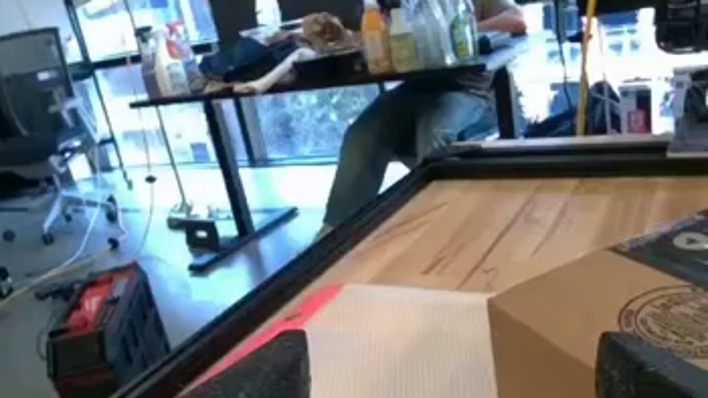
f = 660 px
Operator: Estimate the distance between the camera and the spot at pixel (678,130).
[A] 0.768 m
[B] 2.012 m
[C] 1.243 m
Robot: A
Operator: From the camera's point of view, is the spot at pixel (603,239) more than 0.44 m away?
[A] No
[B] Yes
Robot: B
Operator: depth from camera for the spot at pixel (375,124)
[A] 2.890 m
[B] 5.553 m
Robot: A
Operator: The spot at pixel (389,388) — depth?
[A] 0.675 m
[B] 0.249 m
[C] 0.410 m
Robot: C
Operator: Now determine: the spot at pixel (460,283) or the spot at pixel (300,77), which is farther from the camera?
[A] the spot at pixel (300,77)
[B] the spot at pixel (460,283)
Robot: A
